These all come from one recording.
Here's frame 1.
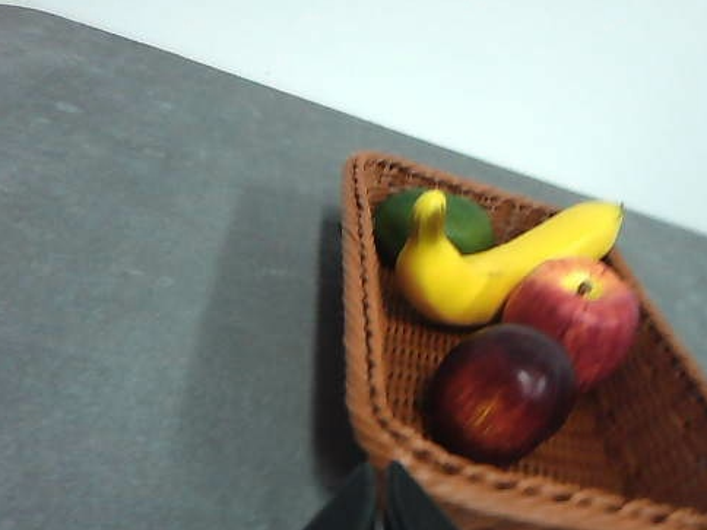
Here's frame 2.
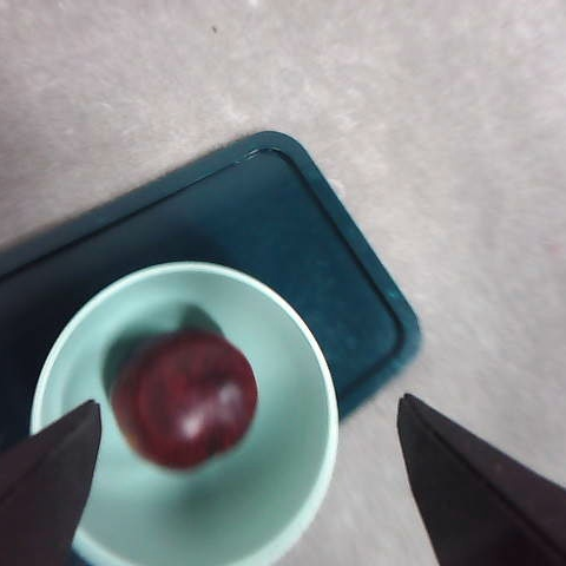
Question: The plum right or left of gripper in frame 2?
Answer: left

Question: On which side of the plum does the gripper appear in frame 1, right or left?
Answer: left

